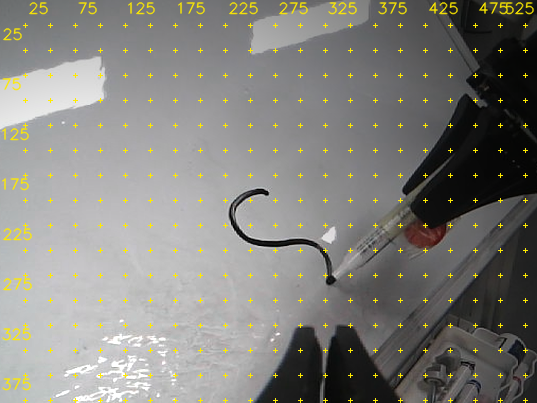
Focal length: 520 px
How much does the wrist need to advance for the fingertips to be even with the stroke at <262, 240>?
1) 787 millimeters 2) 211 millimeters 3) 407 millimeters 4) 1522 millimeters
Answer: 2) 211 millimeters
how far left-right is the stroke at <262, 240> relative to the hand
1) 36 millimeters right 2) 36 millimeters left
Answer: 2) 36 millimeters left
